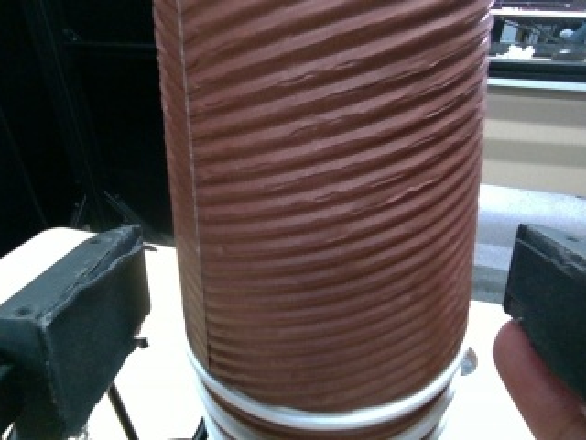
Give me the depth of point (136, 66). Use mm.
1192
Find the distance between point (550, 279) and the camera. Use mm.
78
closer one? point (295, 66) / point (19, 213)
point (295, 66)
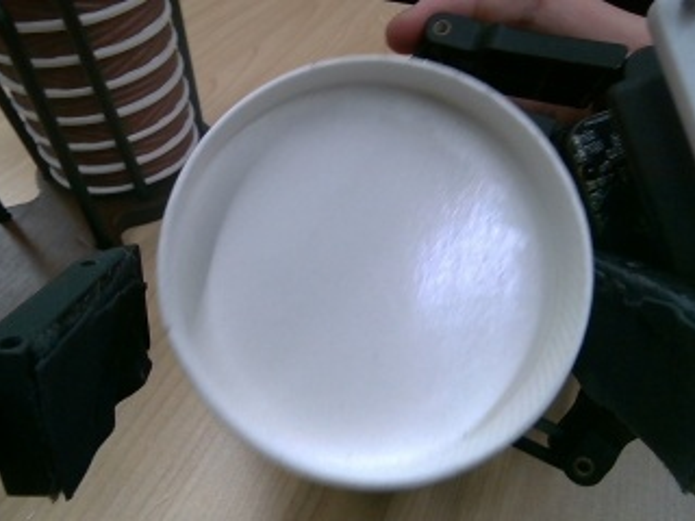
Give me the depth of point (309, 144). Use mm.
83
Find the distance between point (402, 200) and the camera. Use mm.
82
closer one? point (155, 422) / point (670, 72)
point (670, 72)
